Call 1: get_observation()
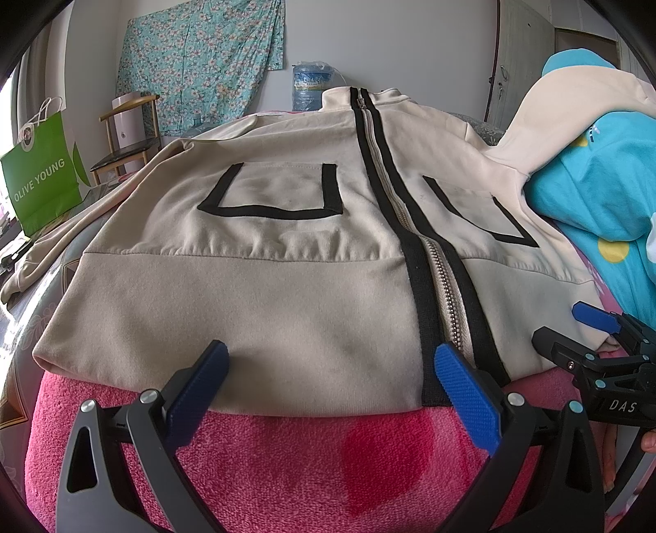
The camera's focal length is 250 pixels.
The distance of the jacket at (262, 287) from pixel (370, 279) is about 6.1 cm.
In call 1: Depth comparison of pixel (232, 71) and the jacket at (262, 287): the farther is pixel (232, 71).
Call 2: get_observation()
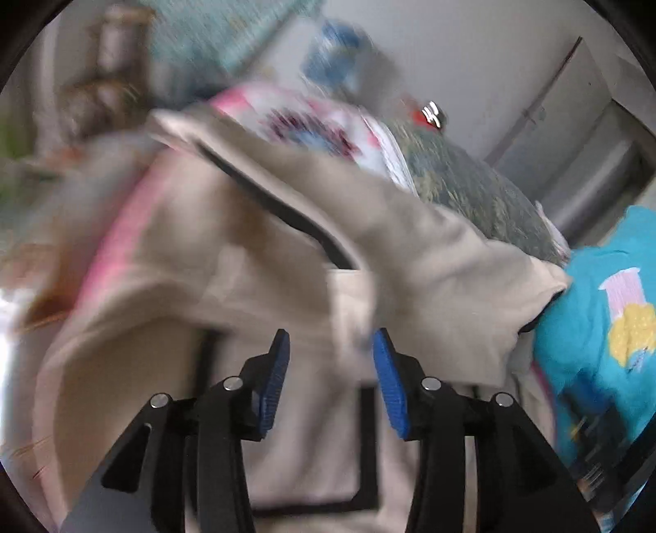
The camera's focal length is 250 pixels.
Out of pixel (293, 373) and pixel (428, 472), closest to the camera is pixel (428, 472).
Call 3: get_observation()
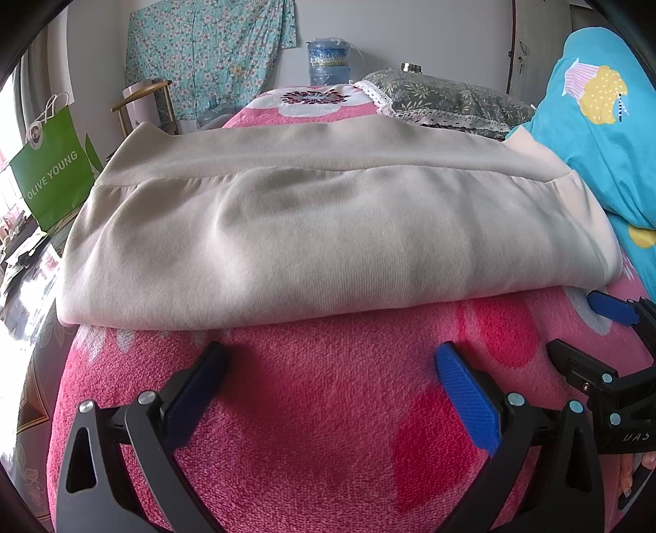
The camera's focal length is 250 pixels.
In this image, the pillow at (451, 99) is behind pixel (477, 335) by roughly 21.1 cm.
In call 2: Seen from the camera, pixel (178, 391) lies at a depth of 10.5 cm.
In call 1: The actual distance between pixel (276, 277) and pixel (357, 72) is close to 182.3 cm.
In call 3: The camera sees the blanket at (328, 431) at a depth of 7.8 cm.
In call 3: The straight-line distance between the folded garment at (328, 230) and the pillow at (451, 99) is 40.4 cm.
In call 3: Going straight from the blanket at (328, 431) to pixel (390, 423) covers 2.3 cm.
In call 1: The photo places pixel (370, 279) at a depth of 14.5 cm.
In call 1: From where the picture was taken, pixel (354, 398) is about 10.6 cm away.
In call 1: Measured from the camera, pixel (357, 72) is 133.0 cm away.
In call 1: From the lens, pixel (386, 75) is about 133.6 cm away.
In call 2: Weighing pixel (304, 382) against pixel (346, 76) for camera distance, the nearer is pixel (304, 382).
